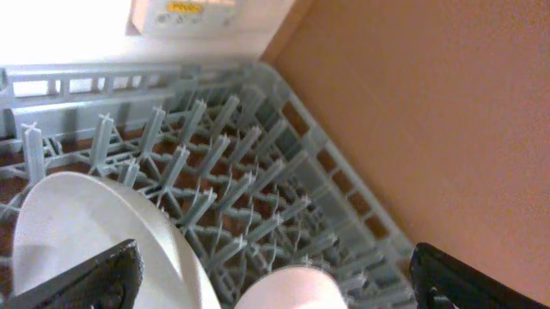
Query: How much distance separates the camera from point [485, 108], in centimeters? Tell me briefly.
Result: Point [485, 108] appears at a camera distance of 32.8 cm.
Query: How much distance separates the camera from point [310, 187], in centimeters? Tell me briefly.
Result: Point [310, 187] is at a depth of 43.5 cm.
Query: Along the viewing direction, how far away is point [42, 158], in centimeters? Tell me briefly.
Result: The estimated depth of point [42, 158] from the camera is 24.4 cm.
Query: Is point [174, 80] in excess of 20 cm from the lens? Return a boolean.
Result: True
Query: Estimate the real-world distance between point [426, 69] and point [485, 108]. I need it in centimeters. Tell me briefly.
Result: The distance separating point [426, 69] and point [485, 108] is roughly 8.3 cm.
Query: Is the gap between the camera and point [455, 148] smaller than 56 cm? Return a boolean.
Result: True
